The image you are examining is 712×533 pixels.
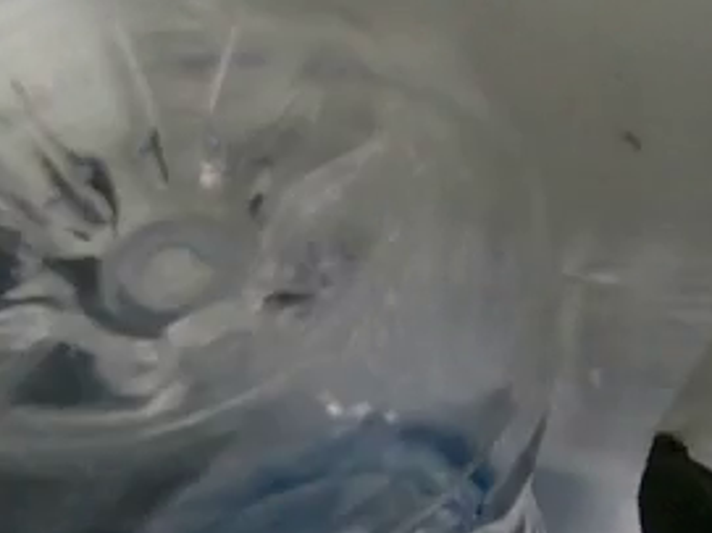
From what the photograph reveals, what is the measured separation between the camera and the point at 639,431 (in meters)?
0.137

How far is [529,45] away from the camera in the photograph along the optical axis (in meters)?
0.093

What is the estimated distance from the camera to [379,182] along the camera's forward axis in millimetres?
95

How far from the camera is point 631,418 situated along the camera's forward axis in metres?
0.136

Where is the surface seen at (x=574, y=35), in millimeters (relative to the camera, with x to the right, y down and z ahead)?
(19, -20, 90)

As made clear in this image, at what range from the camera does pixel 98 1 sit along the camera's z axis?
9.9 centimetres

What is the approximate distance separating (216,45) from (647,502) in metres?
0.087

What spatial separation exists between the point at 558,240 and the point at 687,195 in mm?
17

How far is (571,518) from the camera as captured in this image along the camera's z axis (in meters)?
0.169

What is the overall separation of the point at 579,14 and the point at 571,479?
3.50 inches

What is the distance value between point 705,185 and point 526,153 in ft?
0.057

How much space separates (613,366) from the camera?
12.8cm

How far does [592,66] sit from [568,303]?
0.036m

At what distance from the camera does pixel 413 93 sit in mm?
96

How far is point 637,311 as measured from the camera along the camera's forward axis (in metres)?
0.116

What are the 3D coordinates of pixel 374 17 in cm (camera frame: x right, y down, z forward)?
(0.2, -2.3, 9.6)

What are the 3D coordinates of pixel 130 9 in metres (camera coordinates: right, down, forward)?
(-0.021, -0.024, 0.097)
